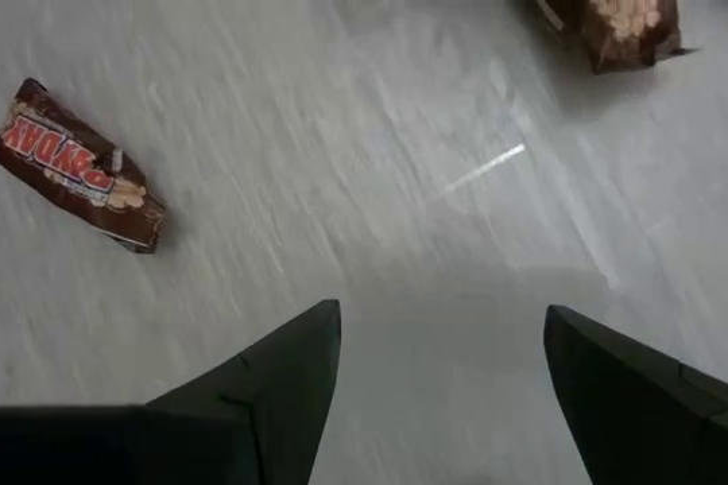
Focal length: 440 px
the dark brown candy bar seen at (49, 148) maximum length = 7.7cm
